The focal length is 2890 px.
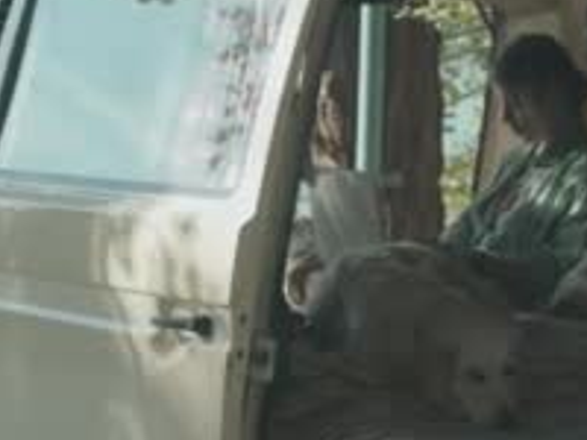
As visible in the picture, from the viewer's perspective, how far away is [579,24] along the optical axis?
7.15 m

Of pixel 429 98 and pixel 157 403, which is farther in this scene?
pixel 429 98

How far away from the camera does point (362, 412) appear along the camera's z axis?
19.7 ft

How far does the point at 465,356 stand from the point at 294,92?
728 mm

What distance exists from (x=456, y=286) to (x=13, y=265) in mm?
1074

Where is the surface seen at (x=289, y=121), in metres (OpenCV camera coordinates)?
(-0.01, -0.19, 5.70)

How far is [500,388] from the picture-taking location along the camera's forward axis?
237 inches

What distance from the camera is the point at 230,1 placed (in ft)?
19.9

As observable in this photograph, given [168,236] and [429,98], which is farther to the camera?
[429,98]

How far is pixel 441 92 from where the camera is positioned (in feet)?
46.5

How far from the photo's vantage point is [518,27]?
7.46m

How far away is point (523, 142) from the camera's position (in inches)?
286

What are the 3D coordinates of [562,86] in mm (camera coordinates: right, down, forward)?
(661, -329, 7098)

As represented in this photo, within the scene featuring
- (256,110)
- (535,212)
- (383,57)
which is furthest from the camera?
(383,57)

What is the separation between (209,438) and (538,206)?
159 cm

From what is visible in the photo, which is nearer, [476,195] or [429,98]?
[476,195]

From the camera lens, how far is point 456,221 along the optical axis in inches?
291

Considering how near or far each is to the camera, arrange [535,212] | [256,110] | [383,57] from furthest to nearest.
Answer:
[383,57]
[535,212]
[256,110]

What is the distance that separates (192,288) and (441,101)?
834cm

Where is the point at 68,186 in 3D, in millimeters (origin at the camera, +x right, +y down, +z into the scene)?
(-503, -75, 6511)

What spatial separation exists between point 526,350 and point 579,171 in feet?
3.21

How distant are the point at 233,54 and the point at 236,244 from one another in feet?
1.62

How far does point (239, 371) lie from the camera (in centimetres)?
566
